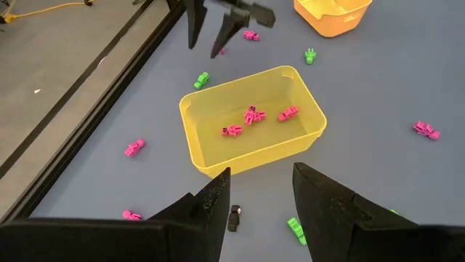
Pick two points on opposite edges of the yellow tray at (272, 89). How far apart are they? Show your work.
True size ≈ 13.4 cm
Opposite edges: (240, 79), (266, 163)
Size in the image = √((266 - 240)² + (163 - 79)²) = 88 px
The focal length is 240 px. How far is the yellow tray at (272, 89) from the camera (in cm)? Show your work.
Depth = focal length × true size / size in the image = 240 × 13.4 / 88 = 36.5 cm
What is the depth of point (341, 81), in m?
0.420
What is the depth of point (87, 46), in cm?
193.4
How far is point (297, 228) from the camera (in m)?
0.297
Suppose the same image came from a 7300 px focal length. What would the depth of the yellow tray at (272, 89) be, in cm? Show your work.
Depth = focal length × true size / size in the image = 7300 × 13.4 / 88 = 1111.6 cm
